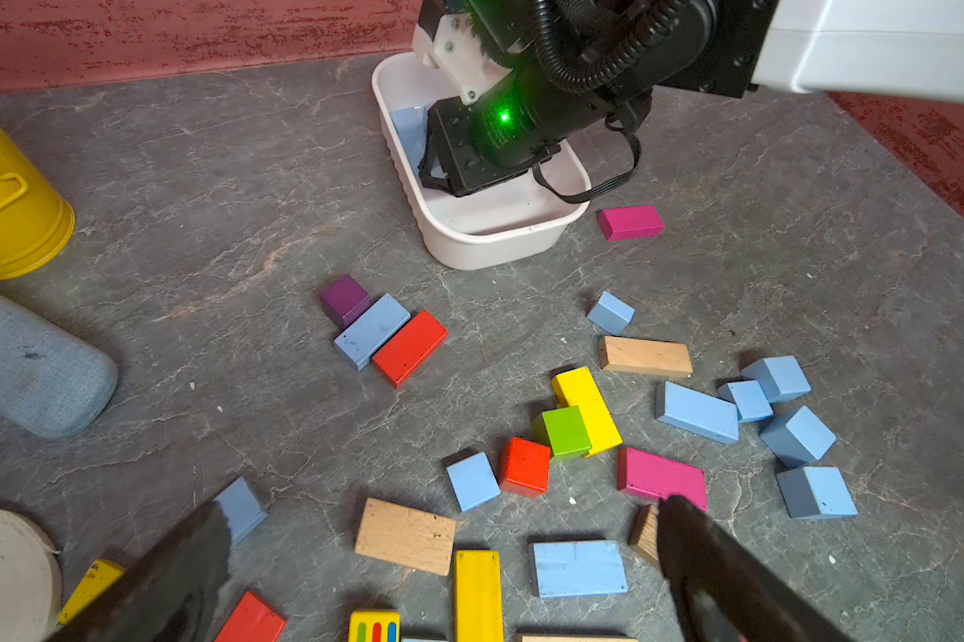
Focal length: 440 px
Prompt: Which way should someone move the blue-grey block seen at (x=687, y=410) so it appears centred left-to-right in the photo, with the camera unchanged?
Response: left

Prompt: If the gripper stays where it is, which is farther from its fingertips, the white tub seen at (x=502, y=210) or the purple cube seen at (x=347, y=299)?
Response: the white tub

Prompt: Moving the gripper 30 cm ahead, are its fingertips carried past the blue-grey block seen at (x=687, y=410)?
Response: yes

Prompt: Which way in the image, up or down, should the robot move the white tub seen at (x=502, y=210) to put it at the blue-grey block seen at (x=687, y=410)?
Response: down

